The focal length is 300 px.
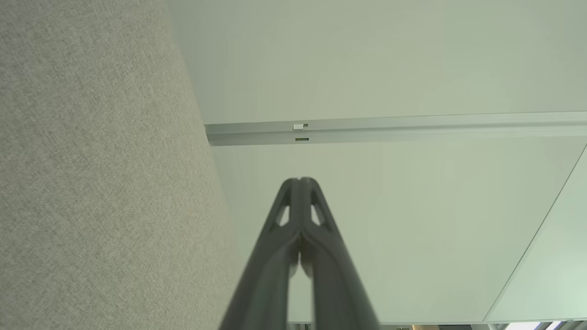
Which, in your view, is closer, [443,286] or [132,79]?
[132,79]

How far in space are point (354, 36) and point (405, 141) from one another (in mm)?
310

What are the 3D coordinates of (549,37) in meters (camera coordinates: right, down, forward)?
(0.538, -0.268, 0.617)

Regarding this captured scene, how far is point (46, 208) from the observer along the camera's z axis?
160mm

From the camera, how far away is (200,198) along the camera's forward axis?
380 mm

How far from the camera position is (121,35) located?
0.758 ft

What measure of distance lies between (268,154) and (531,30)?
642 mm

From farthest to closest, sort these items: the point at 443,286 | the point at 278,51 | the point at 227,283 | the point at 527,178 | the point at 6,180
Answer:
the point at 443,286 → the point at 527,178 → the point at 278,51 → the point at 227,283 → the point at 6,180

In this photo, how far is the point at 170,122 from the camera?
305mm

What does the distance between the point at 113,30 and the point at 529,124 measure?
2.921 feet

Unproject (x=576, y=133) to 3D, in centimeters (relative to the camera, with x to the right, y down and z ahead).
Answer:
(71.8, -8.1, 73.9)

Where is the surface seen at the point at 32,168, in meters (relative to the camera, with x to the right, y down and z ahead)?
(-0.138, 0.002, 0.153)

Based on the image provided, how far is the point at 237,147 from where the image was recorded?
802 millimetres

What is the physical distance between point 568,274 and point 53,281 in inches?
64.93

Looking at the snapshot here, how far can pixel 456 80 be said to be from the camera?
2.222ft

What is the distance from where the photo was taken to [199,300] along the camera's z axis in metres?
0.354

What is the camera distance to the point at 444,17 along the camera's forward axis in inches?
23.45

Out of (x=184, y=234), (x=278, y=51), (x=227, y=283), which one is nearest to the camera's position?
(x=184, y=234)

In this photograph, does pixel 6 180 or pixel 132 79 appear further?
pixel 132 79

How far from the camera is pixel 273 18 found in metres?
0.601

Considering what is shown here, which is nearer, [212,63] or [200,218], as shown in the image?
[200,218]

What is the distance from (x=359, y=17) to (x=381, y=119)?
0.244 metres

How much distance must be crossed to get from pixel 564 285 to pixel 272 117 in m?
1.432
